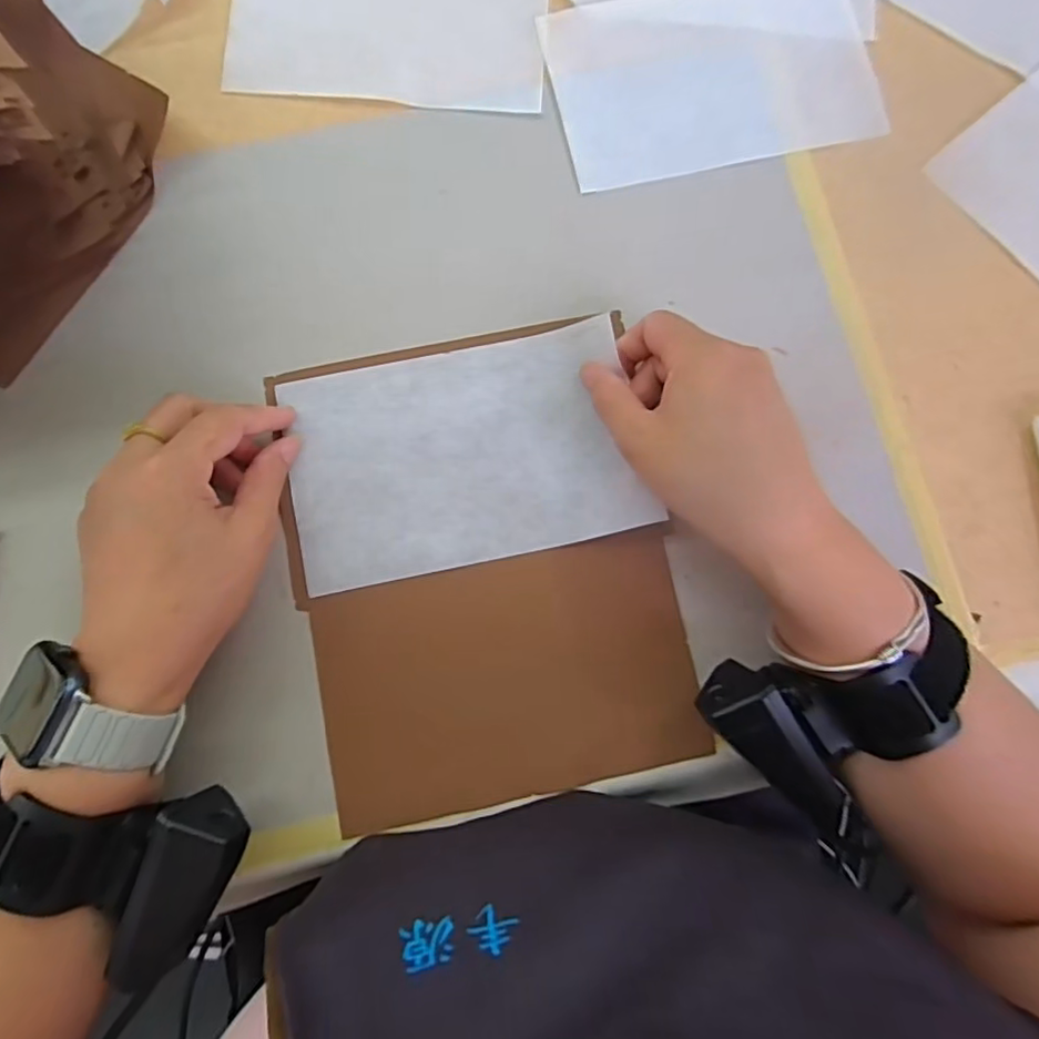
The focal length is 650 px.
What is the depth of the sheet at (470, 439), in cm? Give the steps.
Edge pixels: (307, 594), (668, 515)
Actual size ≈ 18.7 cm
Size in the image = √((668 - 307)² + (594 - 515)²) = 370 px
Distance from the camera = focal length × actual size / size in the image = 650 × 18.7 / 370 = 32.9 cm
